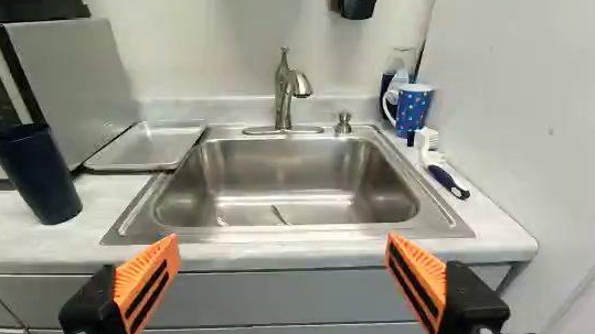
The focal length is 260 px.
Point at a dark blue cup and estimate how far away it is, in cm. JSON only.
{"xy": [36, 176], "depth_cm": 43.4}
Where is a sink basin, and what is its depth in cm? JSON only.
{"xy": [282, 181], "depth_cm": 87.8}
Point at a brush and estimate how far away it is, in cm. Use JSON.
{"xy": [442, 170], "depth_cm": 58.5}
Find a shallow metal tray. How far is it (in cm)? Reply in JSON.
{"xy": [145, 147], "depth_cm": 76.1}
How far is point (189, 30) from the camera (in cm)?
80.0
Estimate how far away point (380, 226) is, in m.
0.473
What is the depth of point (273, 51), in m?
0.837
